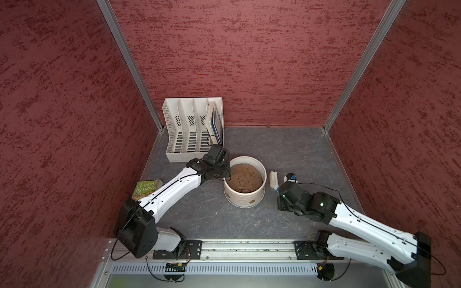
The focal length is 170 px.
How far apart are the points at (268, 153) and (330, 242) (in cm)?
57.0
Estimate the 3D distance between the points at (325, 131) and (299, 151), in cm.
32.7
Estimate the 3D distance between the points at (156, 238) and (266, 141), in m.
0.85
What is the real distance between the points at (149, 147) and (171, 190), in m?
0.77
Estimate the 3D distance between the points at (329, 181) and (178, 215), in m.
0.83
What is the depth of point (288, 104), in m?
1.12
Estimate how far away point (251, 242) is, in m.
0.79
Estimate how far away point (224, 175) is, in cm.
73.7
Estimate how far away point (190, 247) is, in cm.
75.7
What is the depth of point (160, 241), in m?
0.54
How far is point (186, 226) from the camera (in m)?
0.82
